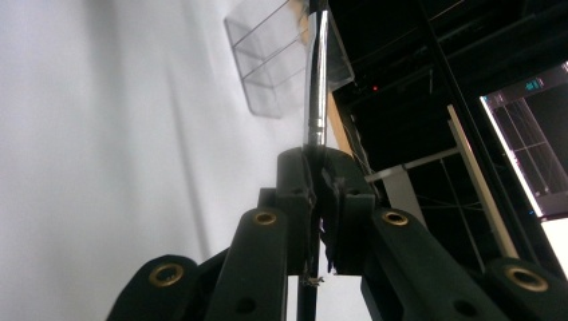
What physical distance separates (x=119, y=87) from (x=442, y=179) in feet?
5.634

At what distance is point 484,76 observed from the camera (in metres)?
1.914

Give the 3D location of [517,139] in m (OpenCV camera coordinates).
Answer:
(1.133, -0.099, 1.397)

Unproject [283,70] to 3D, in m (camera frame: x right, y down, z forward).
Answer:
(0.000, -0.089, 0.289)

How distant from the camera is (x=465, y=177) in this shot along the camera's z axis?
1526mm

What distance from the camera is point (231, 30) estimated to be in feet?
1.079

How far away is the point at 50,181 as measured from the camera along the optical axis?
15.7cm

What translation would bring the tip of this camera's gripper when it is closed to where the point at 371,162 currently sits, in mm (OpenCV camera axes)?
(687, 13, 2189)

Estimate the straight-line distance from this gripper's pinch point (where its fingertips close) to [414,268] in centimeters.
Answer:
6.3

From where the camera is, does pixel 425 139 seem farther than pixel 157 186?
Yes

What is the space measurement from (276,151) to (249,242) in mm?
270

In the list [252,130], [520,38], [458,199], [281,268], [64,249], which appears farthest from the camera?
[520,38]

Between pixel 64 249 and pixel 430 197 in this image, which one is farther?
pixel 430 197

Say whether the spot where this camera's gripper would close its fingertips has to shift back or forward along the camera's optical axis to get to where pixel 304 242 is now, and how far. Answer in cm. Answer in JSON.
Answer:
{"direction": "back", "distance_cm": 3.4}

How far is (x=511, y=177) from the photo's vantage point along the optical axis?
1376 millimetres

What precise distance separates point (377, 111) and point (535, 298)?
234.9cm

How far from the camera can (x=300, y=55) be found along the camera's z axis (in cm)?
27.6

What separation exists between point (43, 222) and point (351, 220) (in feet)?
0.529

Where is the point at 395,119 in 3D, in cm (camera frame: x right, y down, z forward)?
(83.9, -30.3, 217.5)

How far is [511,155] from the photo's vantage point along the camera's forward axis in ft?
4.608

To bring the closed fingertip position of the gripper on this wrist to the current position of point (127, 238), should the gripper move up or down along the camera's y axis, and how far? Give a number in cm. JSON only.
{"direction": "down", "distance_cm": 4.2}

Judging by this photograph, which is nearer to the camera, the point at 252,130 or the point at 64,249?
the point at 64,249

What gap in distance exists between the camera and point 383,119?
2.229m

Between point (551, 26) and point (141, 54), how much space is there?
7.884ft

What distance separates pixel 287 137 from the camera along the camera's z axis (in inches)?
14.08

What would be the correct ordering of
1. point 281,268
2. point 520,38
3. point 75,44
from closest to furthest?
point 281,268, point 75,44, point 520,38
